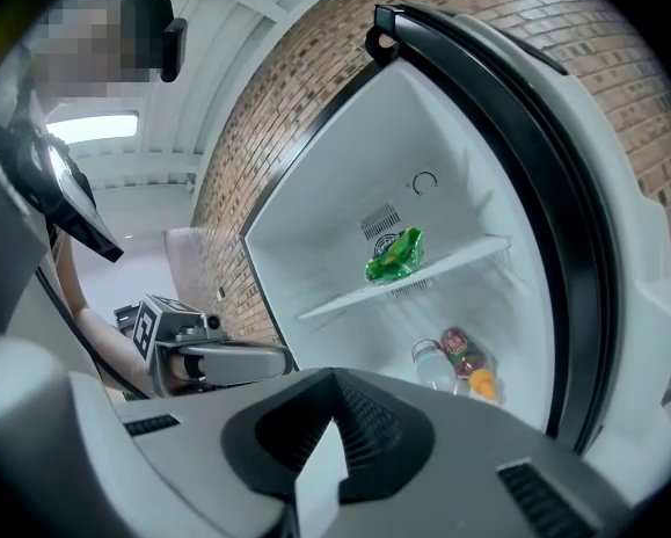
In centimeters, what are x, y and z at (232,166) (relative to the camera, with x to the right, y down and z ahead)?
(-67.2, -68.3, 96.8)

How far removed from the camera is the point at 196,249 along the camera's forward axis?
69.97 inches

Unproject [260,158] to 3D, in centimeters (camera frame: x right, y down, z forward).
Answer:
(-38.4, -57.5, 78.3)

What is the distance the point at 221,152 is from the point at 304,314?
56.37 inches

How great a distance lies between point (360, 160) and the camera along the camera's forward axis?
0.238 m

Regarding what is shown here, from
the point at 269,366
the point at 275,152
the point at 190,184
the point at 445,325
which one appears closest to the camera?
the point at 269,366

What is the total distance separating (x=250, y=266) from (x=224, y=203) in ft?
3.622

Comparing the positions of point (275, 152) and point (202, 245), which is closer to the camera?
point (275, 152)

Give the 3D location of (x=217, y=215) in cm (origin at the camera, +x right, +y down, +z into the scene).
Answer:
(-93.8, -43.9, 121.4)

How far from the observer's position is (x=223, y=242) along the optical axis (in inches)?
48.16

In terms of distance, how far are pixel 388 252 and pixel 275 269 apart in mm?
236

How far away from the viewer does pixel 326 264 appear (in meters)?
0.447

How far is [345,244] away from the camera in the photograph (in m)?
0.424

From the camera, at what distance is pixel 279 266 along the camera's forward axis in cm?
36.3

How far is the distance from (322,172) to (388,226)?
18.2cm

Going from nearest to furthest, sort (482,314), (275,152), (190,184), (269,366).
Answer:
(269,366)
(482,314)
(275,152)
(190,184)

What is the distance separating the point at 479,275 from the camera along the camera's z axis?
26.5 centimetres

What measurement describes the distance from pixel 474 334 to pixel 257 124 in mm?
1241

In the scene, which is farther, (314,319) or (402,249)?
(314,319)

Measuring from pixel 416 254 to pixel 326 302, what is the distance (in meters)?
0.249

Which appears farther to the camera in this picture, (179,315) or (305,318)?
(305,318)

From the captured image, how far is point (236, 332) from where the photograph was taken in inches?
56.92

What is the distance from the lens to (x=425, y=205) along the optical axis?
0.300 metres
